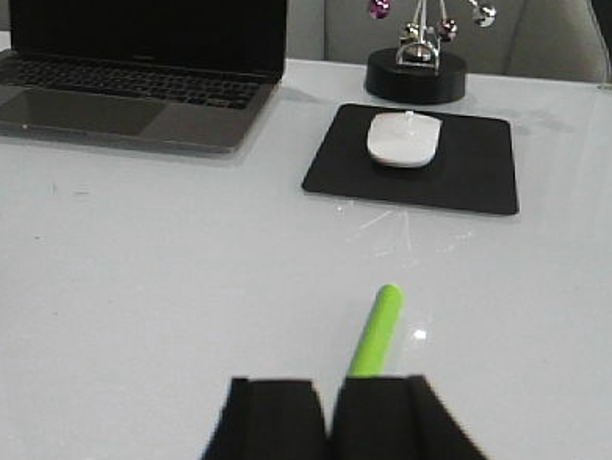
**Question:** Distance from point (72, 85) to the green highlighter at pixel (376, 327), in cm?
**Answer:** 46.6

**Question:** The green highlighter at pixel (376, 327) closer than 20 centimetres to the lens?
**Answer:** nope

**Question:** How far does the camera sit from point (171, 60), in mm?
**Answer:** 824

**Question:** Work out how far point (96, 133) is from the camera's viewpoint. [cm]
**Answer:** 64.5

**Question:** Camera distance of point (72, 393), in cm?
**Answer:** 37.7

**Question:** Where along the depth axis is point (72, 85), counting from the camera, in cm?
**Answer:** 74.7

